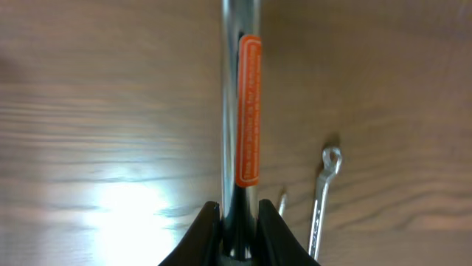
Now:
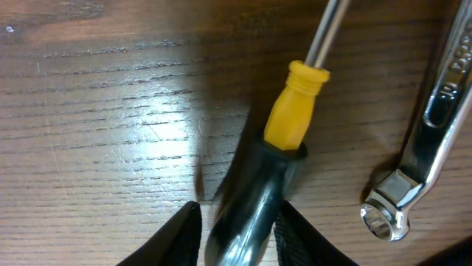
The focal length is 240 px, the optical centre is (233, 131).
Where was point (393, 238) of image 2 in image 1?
out of view
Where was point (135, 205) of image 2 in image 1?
out of view
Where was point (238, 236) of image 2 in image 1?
out of view
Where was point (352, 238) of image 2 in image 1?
out of view
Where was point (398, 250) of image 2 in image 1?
out of view
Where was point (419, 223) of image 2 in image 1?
out of view
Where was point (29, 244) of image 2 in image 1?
out of view
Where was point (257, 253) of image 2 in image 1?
out of view
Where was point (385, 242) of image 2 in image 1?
out of view
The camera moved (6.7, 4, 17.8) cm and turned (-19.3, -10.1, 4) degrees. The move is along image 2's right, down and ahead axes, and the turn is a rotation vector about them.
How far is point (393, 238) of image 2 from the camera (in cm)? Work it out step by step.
Same point in image 1: out of view, so can't triangulate
Depth by eye ≈ 8.5 cm
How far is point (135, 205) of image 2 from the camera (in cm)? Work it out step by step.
Same point in image 1: out of view, so can't triangulate
Depth by eye ≈ 10.4 cm
